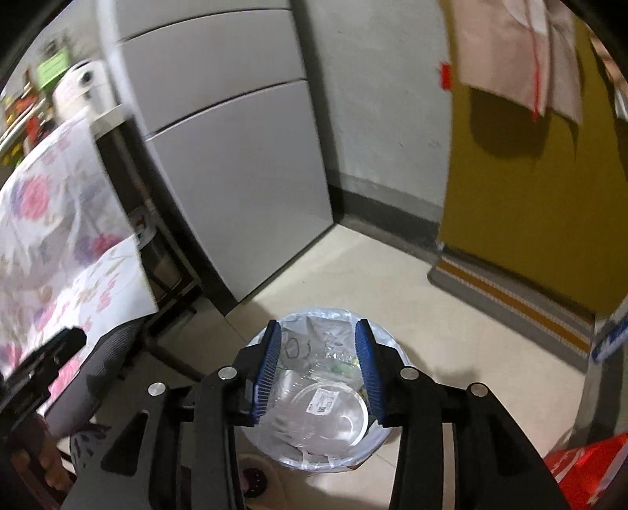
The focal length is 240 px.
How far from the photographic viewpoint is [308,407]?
346 mm

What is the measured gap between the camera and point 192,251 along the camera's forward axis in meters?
0.73

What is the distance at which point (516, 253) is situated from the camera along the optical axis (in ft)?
1.71

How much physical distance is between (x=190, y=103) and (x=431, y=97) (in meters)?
0.60

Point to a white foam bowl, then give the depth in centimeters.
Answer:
(355, 430), 35.9 centimeters

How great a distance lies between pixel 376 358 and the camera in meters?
0.08

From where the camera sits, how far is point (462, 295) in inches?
26.26

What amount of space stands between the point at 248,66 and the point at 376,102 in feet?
1.28

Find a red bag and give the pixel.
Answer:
(589, 475)

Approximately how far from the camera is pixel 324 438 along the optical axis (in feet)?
1.02

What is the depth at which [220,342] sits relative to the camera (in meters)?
0.71

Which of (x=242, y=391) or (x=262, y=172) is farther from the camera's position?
(x=262, y=172)

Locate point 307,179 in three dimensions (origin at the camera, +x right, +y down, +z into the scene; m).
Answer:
(-0.031, -0.299, 0.786)

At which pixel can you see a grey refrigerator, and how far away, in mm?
[236,157], 560 mm

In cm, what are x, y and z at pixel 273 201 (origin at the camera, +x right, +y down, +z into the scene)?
(-13.2, -20.4, 72.3)

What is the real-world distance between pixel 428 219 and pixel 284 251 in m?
0.52

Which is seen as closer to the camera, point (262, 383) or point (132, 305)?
point (262, 383)

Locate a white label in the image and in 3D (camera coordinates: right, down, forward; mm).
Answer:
(326,400), at (16, 217, 353)

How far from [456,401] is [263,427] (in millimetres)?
340

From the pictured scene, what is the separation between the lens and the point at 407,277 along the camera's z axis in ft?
2.52

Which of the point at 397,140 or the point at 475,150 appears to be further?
the point at 397,140
